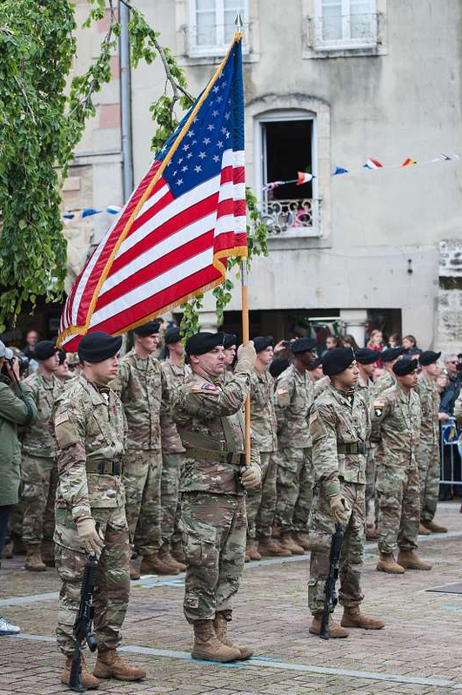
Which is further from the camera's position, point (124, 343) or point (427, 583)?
point (124, 343)

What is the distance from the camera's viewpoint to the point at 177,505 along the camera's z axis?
42.7 feet

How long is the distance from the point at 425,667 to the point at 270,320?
16.1 m

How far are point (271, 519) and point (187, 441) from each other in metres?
5.12

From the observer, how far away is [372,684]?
25.9 feet

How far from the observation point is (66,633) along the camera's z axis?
25.4 ft

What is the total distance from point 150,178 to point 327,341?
418 inches

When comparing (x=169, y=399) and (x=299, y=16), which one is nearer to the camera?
(x=169, y=399)

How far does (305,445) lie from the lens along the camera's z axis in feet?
46.0

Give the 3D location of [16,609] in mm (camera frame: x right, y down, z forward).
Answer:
(-1676, 2047, 10468)

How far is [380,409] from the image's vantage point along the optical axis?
12.9 meters

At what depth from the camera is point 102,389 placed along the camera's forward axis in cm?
817

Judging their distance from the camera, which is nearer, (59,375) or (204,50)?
(59,375)

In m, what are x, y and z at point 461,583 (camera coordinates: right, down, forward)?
(2.01, 2.05, 11.69)

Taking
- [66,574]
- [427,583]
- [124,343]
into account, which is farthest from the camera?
[124,343]

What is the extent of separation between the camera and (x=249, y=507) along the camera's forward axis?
13.2m

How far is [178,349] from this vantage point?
13031mm

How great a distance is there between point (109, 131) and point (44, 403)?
11.6m

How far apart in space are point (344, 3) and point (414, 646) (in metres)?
16.3

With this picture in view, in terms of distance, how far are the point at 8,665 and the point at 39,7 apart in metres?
6.11

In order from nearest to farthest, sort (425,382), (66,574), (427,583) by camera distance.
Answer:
1. (66,574)
2. (427,583)
3. (425,382)

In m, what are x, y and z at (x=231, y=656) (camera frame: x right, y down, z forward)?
(0.01, 1.95, 8.45)

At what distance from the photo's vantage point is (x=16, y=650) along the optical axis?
29.2 feet
